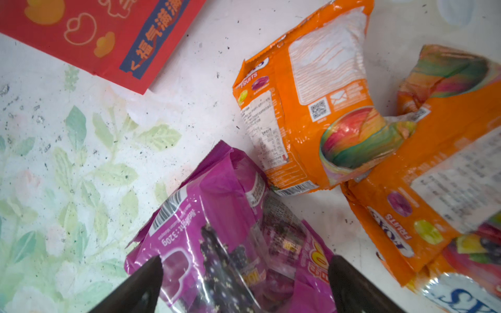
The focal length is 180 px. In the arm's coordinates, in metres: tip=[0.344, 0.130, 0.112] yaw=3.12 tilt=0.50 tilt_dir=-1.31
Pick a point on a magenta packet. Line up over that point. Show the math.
Magenta packet: at (230, 244)
Where the gripper would land: (249, 246)
Gap right in the picture ~ -0.012 m
Gap up in the picture ~ 0.003 m
Picture right, in the arm's axes = (cos(yaw), sin(yaw)) = (cos(3.12), sin(3.12)) = (-1.000, 0.022)
Picture up, in the arm's axes = (-sin(yaw), cos(yaw)) = (-0.022, -1.000)
Move = gap right * picture right + gap up * picture up = -0.012 * (-1.000, 0.022) + 0.003 * (-0.022, -1.000) = (0.012, -0.003) m
Goal = tip + move = (0.344, 0.130) + (0.012, -0.003) = (0.356, 0.127) m
Distance to move = sqrt(0.012**2 + (-0.003)**2) = 0.012 m
Lined up already (within 0.02 m)? 0.012 < 0.02, so yes
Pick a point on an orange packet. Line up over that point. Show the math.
Orange packet: at (305, 113)
Where the gripper would land: (249, 246)
Gap right in the picture ~ 0.038 m
Gap up in the picture ~ 0.084 m
Picture right, in the arm's axes = (cos(yaw), sin(yaw)) = (cos(3.12), sin(3.12)) = (-1.000, 0.022)
Picture up, in the arm's axes = (-sin(yaw), cos(yaw)) = (-0.022, -1.000)
Move = gap right * picture right + gap up * picture up = 0.038 * (-1.000, 0.022) + 0.084 * (-0.022, -1.000) = (-0.040, -0.083) m
Goal = tip + move = (0.344, 0.130) + (-0.040, -0.083) = (0.304, 0.047) m
Distance to move = sqrt((-0.040)**2 + (-0.083)**2) = 0.092 m
Lined up already (within 0.02 m)? 0.092 >= 0.02, so no
